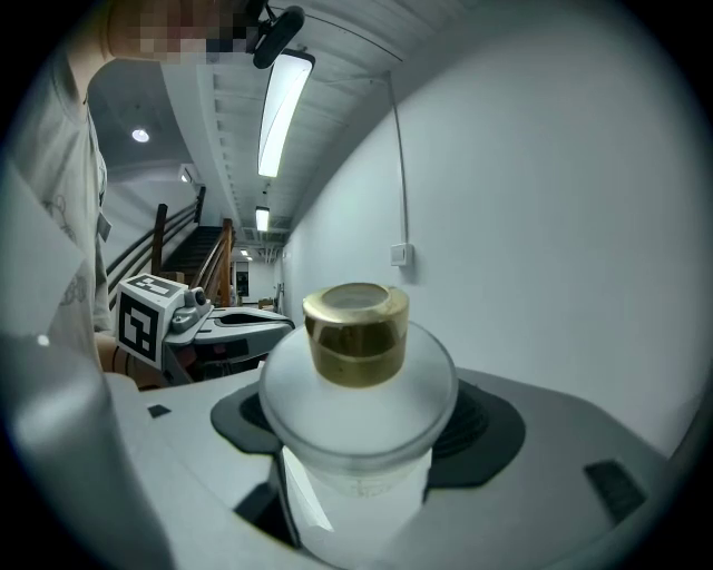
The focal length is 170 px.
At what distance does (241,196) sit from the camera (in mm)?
2293

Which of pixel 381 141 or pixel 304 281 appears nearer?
pixel 381 141

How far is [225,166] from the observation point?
4.842 ft

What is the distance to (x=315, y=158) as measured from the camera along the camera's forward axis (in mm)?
1628

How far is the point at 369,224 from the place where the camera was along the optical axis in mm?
902

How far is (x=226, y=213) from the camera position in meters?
2.389

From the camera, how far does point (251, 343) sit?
140 mm

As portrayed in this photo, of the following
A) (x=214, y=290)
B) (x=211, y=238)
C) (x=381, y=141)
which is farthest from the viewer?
(x=211, y=238)

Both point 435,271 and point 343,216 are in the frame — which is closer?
point 435,271

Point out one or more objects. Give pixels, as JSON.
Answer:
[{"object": "gold cap", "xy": [354, 331]}]

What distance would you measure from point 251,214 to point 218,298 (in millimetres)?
1819

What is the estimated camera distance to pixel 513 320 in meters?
0.337

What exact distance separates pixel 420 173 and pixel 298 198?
2.571 metres

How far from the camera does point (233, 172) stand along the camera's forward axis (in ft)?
5.377

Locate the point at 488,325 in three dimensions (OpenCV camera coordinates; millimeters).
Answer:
(366, 120, 394)

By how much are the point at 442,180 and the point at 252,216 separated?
3834 millimetres

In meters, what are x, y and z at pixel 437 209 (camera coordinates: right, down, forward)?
(0.283, -0.258, 0.538)

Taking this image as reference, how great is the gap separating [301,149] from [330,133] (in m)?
0.393
